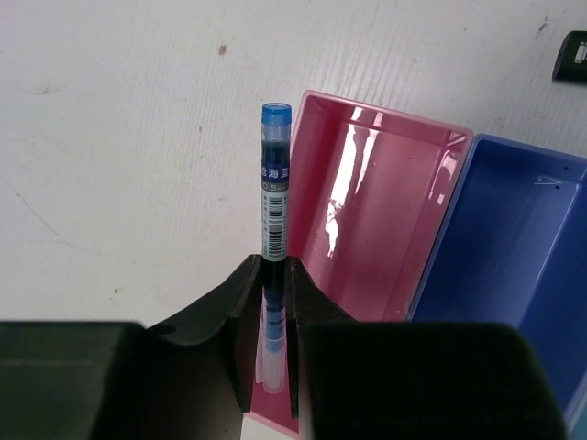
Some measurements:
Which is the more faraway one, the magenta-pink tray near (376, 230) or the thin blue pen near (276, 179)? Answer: The magenta-pink tray.
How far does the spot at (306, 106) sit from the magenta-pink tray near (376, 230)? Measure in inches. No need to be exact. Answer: Around 4 in.
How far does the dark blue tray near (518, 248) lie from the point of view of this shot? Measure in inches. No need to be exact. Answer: Around 8 in.
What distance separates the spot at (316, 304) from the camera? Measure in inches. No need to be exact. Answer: Around 4 in.
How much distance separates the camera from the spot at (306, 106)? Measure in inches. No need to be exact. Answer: Around 6 in.
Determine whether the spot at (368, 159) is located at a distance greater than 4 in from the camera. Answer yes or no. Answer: Yes.
